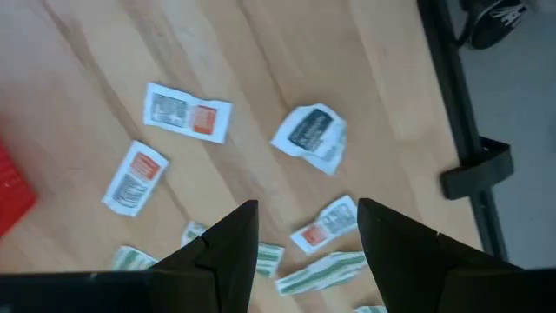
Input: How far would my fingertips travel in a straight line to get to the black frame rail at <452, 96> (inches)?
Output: 6.8 inches
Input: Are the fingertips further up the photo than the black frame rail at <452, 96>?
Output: no
